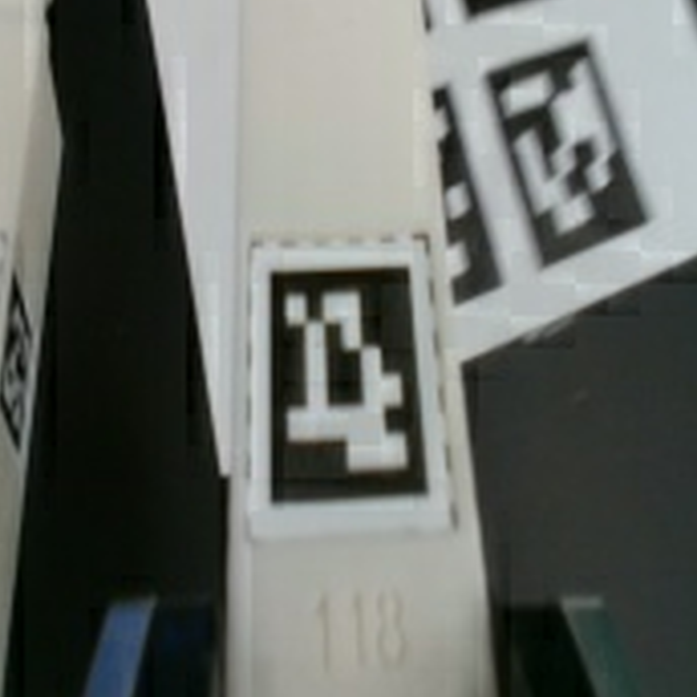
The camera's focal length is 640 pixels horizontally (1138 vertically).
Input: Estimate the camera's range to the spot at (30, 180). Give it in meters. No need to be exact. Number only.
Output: 0.17
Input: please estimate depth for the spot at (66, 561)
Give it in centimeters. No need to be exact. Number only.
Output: 17
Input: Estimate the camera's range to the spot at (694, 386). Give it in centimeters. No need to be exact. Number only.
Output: 22
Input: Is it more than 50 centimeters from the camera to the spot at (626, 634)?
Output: Nope
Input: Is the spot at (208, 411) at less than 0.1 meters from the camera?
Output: Nope
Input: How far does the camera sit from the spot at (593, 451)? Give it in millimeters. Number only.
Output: 206
